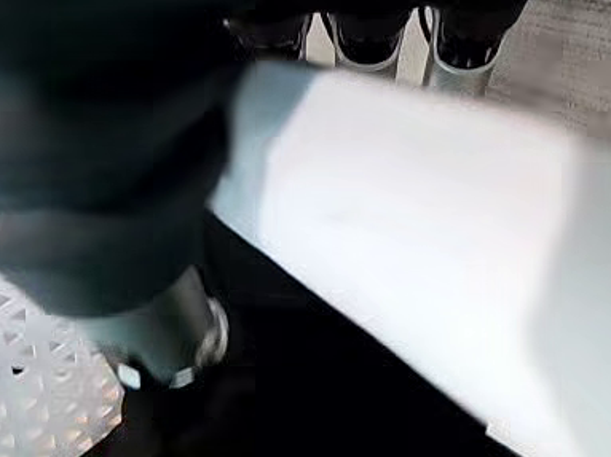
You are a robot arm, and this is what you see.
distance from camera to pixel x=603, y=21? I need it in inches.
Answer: That's 26.5 in.
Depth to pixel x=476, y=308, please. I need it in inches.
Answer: Somewhere near 2.6 in.
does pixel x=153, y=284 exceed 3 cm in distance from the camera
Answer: Yes.
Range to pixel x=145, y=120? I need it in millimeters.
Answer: The depth is 64 mm.
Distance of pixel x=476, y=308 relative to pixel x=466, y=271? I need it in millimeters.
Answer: That's roughly 5 mm.
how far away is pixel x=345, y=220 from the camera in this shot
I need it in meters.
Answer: That's 0.074 m.
